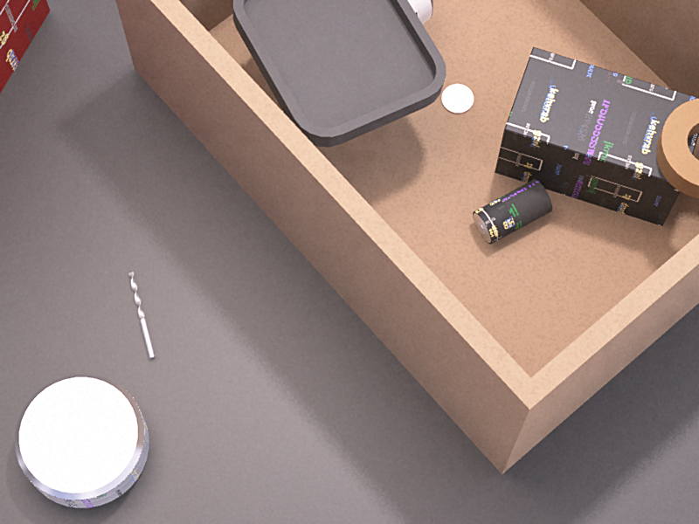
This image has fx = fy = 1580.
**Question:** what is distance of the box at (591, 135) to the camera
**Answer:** 105.8 centimetres

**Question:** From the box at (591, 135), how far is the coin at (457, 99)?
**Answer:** 12.7 centimetres

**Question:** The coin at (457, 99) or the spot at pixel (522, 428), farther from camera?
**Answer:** the coin at (457, 99)

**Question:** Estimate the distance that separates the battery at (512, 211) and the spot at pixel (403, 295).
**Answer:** 16.4 centimetres

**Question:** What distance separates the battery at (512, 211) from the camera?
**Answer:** 109.1 centimetres

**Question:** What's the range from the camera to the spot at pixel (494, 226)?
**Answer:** 108.9 centimetres

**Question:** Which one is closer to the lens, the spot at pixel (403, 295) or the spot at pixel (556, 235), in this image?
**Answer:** the spot at pixel (403, 295)

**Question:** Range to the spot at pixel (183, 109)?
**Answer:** 111.5 centimetres

